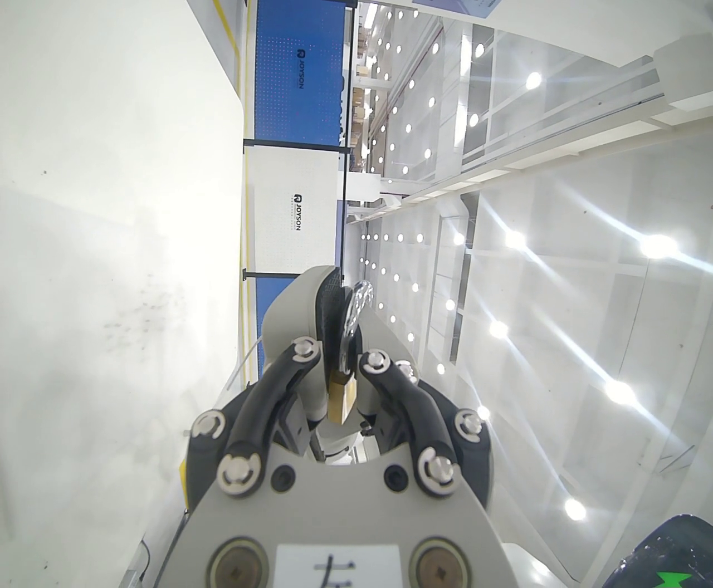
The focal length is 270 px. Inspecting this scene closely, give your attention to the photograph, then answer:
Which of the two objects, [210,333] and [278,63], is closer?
[210,333]

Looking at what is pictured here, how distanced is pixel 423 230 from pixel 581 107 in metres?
3.13

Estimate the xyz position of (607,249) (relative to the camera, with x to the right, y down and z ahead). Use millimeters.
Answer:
(3134, -539, 3005)

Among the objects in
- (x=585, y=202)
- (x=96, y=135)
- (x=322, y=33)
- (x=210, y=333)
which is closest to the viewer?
(x=96, y=135)

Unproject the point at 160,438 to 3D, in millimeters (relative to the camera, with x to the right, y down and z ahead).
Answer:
(-216, 168, 296)

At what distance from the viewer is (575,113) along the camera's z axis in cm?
298.6

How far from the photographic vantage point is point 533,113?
3407 mm

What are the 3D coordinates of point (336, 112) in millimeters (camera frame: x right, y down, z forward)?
(-107, -1882, 2697)

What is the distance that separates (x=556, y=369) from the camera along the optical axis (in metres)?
3.58

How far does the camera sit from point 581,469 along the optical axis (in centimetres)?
328.6

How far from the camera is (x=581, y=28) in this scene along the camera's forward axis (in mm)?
2325

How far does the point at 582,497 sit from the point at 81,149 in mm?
5385

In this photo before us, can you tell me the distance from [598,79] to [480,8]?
165.9 cm

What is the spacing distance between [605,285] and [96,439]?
4409 millimetres

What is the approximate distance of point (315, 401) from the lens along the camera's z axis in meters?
0.10

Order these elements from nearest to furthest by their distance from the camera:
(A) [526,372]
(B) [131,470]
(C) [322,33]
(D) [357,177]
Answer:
(B) [131,470], (C) [322,33], (A) [526,372], (D) [357,177]

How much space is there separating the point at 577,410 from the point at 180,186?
15.659 ft

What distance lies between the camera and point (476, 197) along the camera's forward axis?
451.6cm

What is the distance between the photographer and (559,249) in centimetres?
347.3

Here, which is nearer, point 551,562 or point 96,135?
point 96,135

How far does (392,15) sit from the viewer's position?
15.225ft

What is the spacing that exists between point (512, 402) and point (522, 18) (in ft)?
16.05

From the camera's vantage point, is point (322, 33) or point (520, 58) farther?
point (520, 58)
